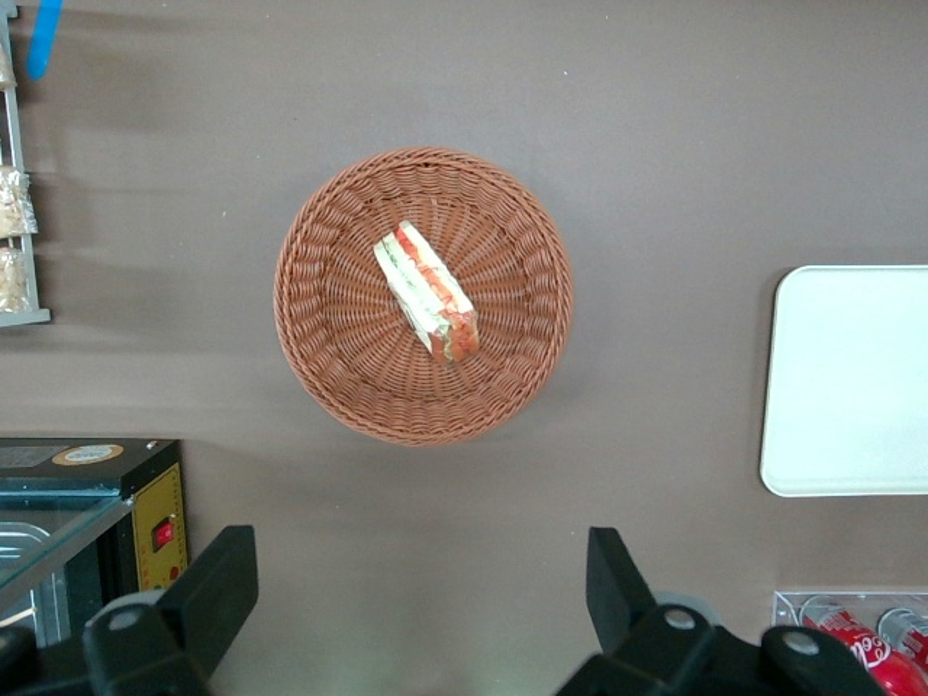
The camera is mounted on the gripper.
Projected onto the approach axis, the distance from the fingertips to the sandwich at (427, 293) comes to 35 centimeters.
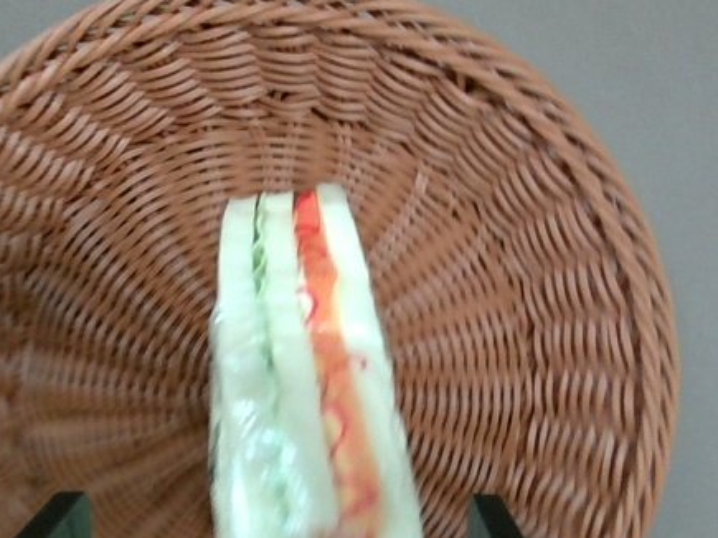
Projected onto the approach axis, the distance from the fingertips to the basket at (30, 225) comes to 10 centimeters.
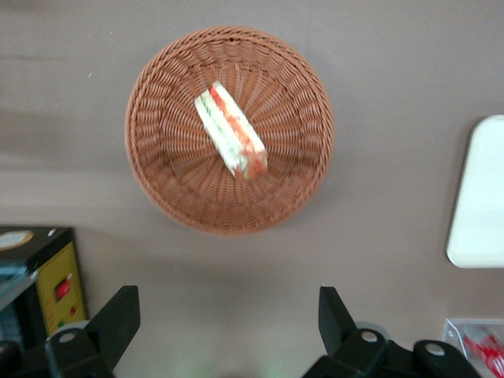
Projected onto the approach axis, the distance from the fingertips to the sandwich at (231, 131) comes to 24 centimeters.
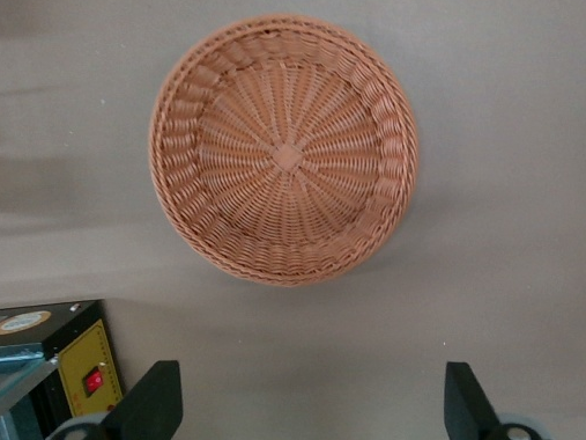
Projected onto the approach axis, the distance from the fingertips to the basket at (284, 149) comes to 39 centimeters.
